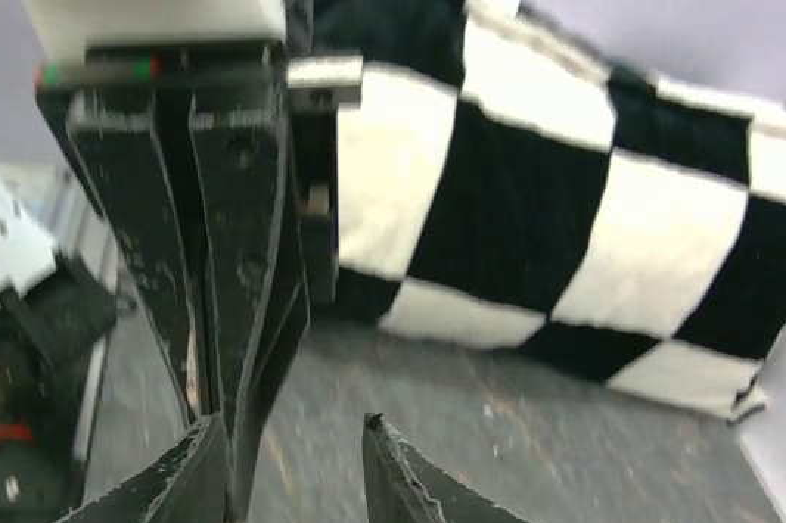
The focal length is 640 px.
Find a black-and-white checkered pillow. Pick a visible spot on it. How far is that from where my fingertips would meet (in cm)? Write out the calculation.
Where the fingertips would meet: pixel (293, 427), depth ≈ 15.0 cm
Black-and-white checkered pillow: pixel (596, 209), depth ≈ 54.7 cm
Forward = object depth - fingertip depth = 54.7 - 15.0 = 39.7 cm
Right of the fingertips ≈ 25.6 cm
Down from the fingertips ≈ -14.3 cm
Total distance = sqrt(forward^2 + right^2 + down^2) = sqrt(39.7^2 + 25.6^2 + (-14.3)^2) = 49.4 cm
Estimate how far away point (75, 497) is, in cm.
49.0
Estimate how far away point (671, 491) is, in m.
0.651
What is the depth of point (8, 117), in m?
0.665
